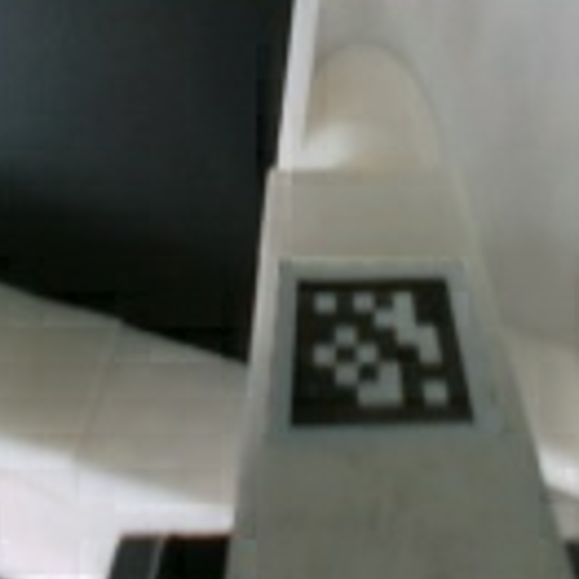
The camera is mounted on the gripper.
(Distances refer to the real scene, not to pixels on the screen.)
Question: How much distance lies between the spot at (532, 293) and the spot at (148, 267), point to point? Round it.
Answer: 9 cm

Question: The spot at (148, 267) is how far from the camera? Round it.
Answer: About 17 cm.

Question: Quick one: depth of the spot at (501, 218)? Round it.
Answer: About 15 cm.

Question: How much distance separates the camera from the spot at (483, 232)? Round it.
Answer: Around 15 cm.

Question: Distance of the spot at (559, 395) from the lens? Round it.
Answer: Looks like 15 cm.

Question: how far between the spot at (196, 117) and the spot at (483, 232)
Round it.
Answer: About 6 cm apart.

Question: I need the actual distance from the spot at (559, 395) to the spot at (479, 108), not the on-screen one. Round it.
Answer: roughly 4 cm

